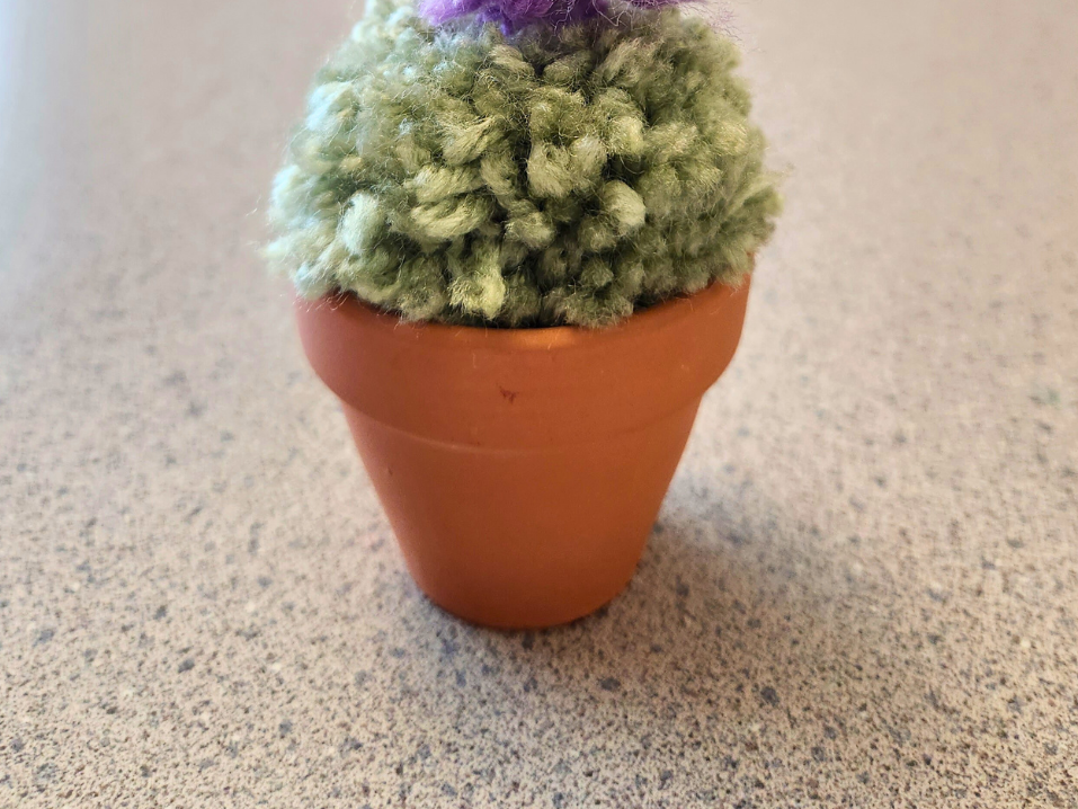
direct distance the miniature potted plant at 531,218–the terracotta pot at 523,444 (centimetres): 2.3
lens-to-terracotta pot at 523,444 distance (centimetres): 15.6
